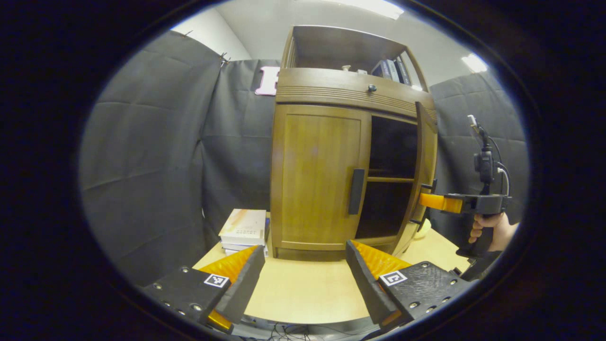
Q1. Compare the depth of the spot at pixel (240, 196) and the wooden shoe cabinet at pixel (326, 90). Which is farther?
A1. spot at pixel (240, 196)

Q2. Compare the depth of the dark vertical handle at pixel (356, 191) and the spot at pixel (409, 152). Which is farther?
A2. spot at pixel (409, 152)

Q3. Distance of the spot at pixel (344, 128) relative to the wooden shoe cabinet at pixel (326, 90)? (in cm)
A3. 15

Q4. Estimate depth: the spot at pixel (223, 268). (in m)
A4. 0.08

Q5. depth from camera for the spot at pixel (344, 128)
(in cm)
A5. 41

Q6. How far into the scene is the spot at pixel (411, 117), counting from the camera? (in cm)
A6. 39

